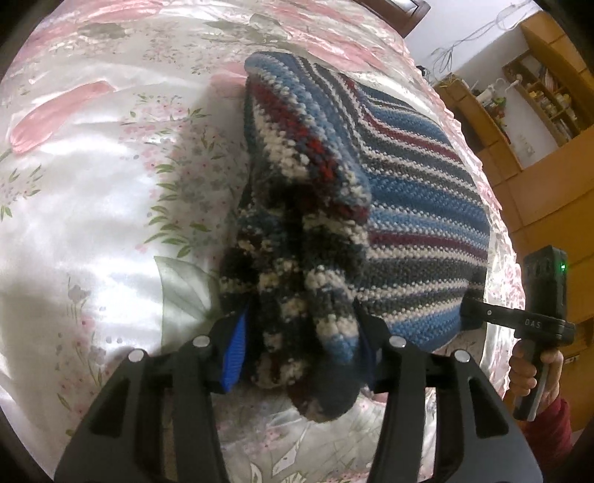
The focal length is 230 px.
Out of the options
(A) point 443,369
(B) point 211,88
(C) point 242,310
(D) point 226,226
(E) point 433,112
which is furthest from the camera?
(E) point 433,112

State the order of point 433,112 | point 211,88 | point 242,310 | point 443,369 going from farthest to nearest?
point 433,112, point 211,88, point 242,310, point 443,369

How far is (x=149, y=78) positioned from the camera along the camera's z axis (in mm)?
124

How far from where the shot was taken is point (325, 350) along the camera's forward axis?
0.260 ft

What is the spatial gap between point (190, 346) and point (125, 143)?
120mm

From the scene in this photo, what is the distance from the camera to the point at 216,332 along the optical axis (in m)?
0.079

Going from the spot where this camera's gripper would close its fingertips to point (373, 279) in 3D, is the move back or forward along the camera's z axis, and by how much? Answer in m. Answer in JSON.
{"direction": "back", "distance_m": 0.019}

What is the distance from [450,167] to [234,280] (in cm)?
21.0

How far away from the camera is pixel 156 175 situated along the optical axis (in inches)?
4.04

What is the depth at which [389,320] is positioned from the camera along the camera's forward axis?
109mm

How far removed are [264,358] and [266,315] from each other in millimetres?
21

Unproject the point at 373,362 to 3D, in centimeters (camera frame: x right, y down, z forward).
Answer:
(2.6, 4.1, 6.8)

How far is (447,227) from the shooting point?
145 mm

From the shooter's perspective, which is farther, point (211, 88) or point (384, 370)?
point (211, 88)

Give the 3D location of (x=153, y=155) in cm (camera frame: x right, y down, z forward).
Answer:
(-8.4, -5.1, 10.6)

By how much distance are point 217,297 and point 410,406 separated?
9.1 cm

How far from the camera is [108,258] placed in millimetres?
76

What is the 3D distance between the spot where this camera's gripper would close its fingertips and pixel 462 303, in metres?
0.137

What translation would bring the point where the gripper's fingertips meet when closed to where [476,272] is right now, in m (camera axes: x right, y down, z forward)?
(0.166, -0.009, 0.034)

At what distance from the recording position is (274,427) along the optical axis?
87 mm

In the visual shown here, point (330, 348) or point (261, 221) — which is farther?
point (261, 221)

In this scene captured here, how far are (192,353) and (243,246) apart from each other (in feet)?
0.194

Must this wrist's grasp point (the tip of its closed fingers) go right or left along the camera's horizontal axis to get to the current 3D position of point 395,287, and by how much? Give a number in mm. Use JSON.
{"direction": "right", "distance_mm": 52}

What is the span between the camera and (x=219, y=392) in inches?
2.43

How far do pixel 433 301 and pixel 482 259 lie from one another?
0.105 meters

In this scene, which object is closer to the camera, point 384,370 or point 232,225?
point 384,370

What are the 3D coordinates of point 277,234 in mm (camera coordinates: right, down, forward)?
(-9, -4, 98)
